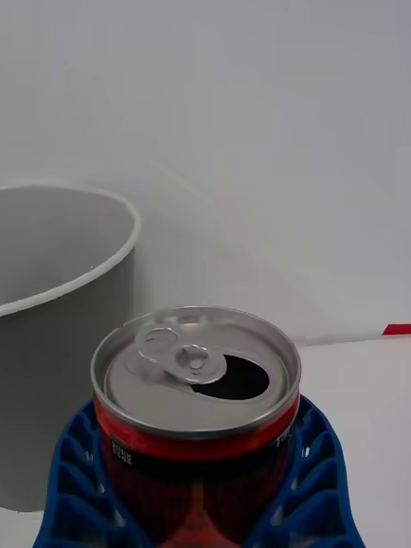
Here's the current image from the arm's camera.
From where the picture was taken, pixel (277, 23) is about 30 centimeters away.
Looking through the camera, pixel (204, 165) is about 36 centimeters away.
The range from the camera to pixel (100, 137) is 33 centimeters.
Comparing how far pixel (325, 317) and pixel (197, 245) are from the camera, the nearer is pixel (197, 245).
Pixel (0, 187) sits 34 centimeters from the camera.
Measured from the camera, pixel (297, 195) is 39 centimeters away.
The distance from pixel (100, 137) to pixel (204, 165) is 10 centimeters.
